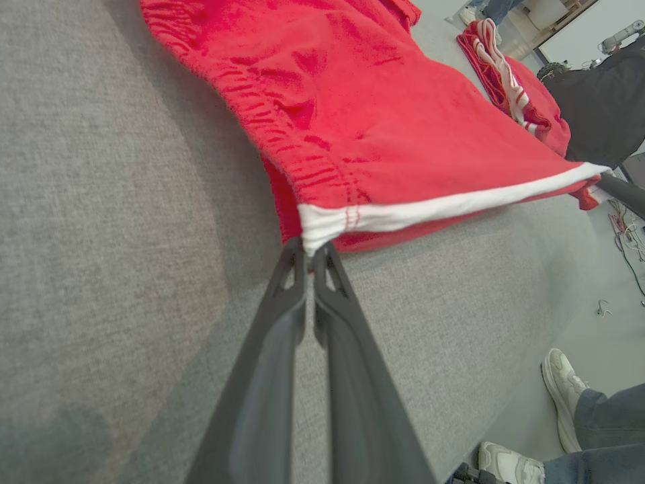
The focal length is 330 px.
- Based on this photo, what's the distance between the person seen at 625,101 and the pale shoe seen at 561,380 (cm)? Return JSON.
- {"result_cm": 150.5}
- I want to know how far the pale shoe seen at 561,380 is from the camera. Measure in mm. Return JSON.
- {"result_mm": 847}
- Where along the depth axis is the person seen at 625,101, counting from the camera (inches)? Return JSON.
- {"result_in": 62.0}
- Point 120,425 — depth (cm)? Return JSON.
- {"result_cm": 8.8}
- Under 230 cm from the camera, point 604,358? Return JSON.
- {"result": true}
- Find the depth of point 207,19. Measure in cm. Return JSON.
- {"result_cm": 14.4}
